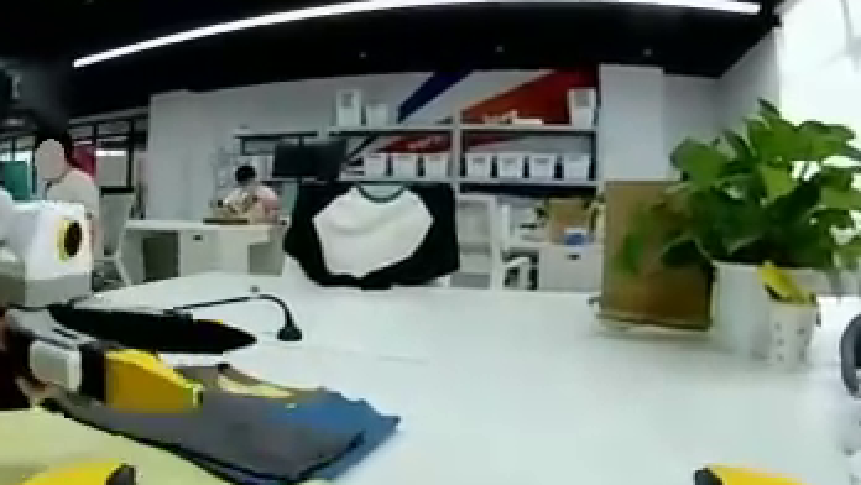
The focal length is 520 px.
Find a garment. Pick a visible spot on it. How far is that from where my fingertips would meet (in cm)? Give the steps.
Where the fingertips would meet: pixel (458, 451), depth: about 12.8 cm
Garment: pixel (352, 238), depth: about 137.0 cm
Ahead = object depth - fingertip depth = 137.0 - 12.8 = 124.2 cm
Right of the fingertips: about -17.6 cm
Down from the fingertips: about -5.5 cm
Distance = sqrt(ahead^2 + right^2 + down^2) = sqrt(124.2^2 + (-17.6)^2 + (-5.5)^2) = 125.6 cm
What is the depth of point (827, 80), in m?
2.579
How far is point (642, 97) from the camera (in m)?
4.944
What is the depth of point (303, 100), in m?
5.661
